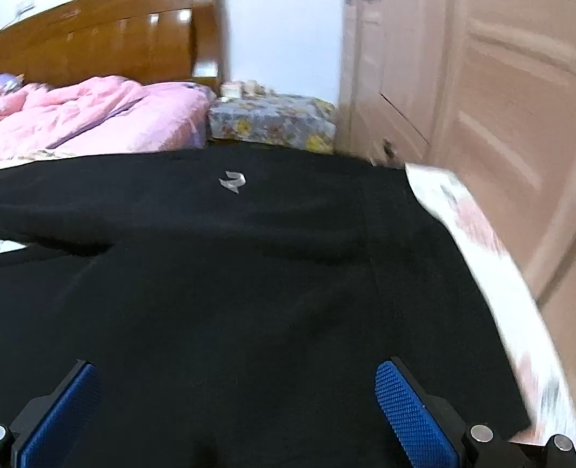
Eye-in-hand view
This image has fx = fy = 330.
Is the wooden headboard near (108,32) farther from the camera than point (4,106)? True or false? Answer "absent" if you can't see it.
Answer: true
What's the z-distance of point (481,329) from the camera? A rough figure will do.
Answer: about 8 in
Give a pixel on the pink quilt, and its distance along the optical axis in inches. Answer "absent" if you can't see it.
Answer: (47,118), 36 in
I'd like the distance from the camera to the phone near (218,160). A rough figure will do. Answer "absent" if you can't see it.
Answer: absent
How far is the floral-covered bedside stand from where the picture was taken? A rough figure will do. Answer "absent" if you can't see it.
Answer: about 55 in
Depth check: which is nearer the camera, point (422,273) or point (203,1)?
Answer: point (422,273)
